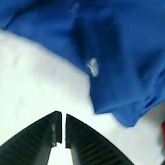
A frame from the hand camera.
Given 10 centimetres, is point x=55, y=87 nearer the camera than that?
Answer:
No.
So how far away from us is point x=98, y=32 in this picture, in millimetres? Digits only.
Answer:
176
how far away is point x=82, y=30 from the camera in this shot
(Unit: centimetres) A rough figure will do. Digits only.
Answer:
18
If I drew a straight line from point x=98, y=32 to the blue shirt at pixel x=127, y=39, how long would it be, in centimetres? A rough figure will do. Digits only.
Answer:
2
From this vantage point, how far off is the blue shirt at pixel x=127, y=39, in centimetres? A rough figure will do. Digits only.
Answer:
17
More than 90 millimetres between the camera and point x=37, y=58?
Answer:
Yes.
